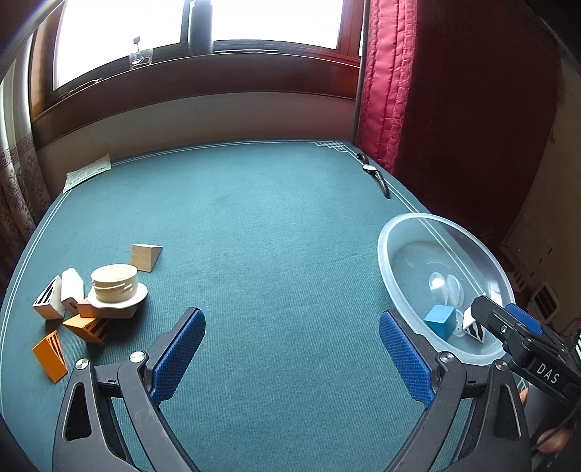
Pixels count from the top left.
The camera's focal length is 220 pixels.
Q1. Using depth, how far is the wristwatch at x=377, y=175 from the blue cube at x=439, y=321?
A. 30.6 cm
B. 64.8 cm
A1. A.

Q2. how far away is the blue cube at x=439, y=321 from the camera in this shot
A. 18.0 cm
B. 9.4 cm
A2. A.

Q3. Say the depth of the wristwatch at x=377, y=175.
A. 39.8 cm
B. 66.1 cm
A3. A.

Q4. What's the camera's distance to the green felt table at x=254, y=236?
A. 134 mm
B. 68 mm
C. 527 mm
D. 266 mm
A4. D.

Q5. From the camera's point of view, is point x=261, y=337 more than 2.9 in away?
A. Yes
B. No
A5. A.

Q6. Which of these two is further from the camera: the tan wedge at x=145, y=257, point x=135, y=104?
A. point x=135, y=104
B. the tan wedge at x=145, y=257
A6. A.

